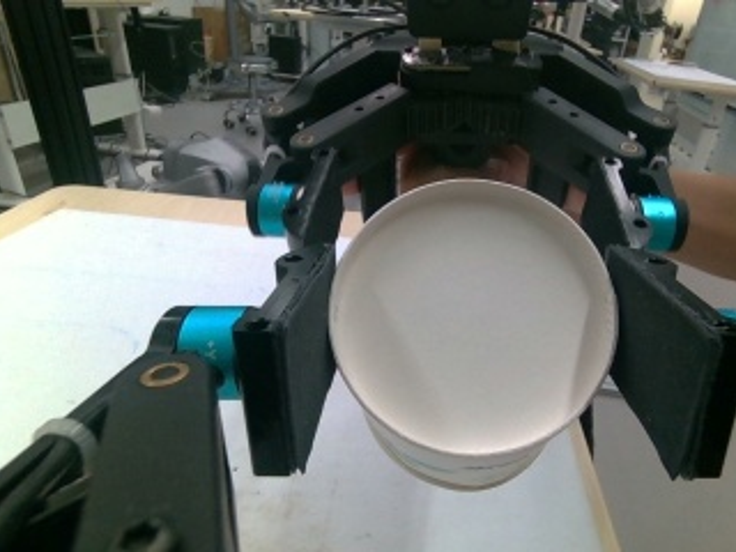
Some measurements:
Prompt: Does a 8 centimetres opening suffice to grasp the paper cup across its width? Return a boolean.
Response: true

